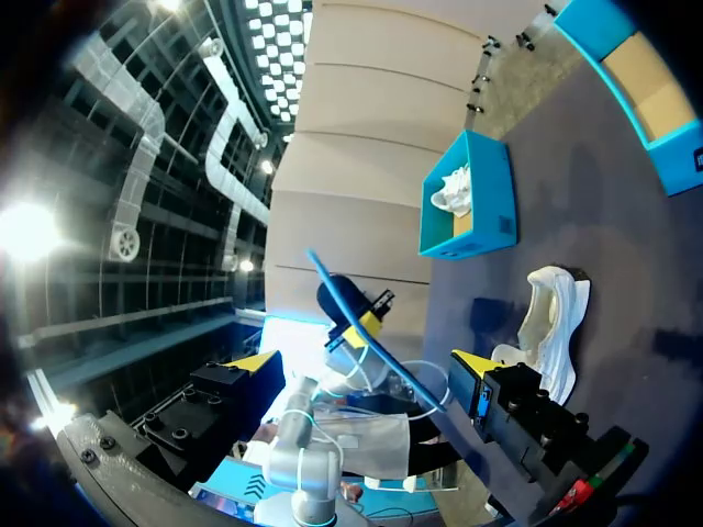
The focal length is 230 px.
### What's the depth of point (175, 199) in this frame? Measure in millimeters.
Roughly 3235 mm from the viewpoint.

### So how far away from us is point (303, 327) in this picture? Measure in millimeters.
It's about 1959 mm away.

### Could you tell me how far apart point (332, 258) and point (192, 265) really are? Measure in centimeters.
They're about 428.3 cm apart.

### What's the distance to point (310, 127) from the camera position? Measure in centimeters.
Point (310, 127) sits about 200.8 cm away.

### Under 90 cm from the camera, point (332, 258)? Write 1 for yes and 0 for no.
0

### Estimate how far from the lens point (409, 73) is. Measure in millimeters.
Maybe 1693 mm.

